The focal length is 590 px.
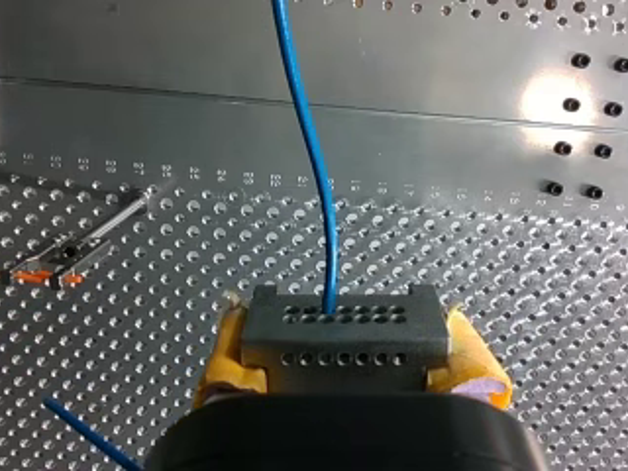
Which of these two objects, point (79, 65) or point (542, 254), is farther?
point (542, 254)

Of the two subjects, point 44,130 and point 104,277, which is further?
point 104,277

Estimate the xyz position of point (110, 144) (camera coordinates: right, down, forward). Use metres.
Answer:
(-0.146, -0.066, 0.435)

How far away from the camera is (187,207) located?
44.8cm

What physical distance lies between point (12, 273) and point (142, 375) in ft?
0.704

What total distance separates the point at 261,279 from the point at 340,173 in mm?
104

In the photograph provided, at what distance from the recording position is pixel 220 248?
0.456 m

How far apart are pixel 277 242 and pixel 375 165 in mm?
95

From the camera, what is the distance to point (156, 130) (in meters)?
0.432

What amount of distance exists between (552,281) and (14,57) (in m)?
0.427

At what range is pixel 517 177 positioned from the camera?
0.435 meters

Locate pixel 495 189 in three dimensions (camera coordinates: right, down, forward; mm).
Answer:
(136, -34, 438)

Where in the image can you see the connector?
[346,332]

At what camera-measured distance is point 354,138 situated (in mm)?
430

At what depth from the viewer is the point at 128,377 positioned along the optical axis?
49.3 centimetres

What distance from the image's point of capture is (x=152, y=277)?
46.4 cm

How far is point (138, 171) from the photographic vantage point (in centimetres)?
44.1

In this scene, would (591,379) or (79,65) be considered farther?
(591,379)
